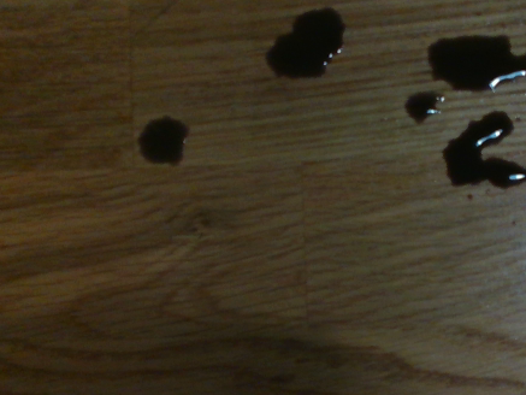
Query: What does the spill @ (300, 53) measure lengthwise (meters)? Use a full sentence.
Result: The estimated length of the spill @ (300, 53) is 0.027 m.
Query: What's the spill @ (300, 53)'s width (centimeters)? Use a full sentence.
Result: The width across the spill @ (300, 53) works out to 1.6 cm.
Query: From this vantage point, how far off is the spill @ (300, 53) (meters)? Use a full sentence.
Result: From the viewpoint of this photo, the spill @ (300, 53) is 0.232 m away.
